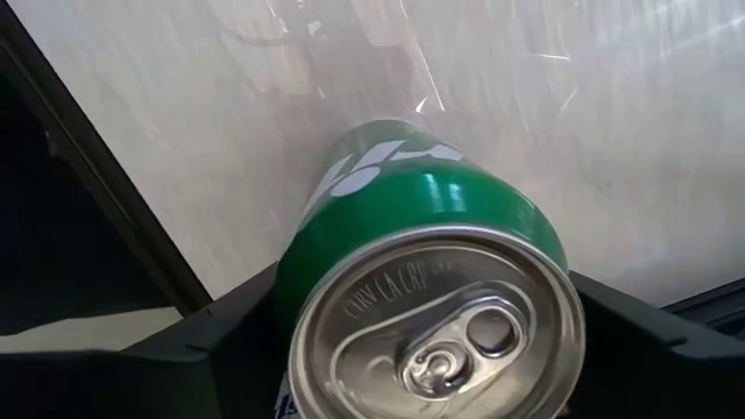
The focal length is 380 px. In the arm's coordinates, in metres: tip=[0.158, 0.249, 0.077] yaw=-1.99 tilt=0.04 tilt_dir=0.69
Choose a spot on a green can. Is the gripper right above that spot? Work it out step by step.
Green can: pixel (425, 233)
Spot straight below the gripper: (414, 274)
Offset right in the picture ≈ -0.002 m
Offset up in the picture ≈ 0.029 m
Picture right, in the arm's axes = (cos(yaw), sin(yaw)) = (cos(-1.99), sin(-1.99)) = (-0.407, -0.913)
Picture up, in the arm's axes = (-sin(yaw), cos(yaw)) = (0.913, -0.407)
Move = offset right · picture right + offset up · picture up = -0.002 · (-0.407, -0.913) + 0.029 · (0.913, -0.407) = (0.027, -0.010) m
New position = tip + move = (0.158, 0.249) + (0.027, -0.010) = (0.185, 0.239) m
Distance to move = √(0.027² + (-0.010)²) = 0.029 m
Lined up (within 0.02 m)? 0.029 ≥ 0.02, so no
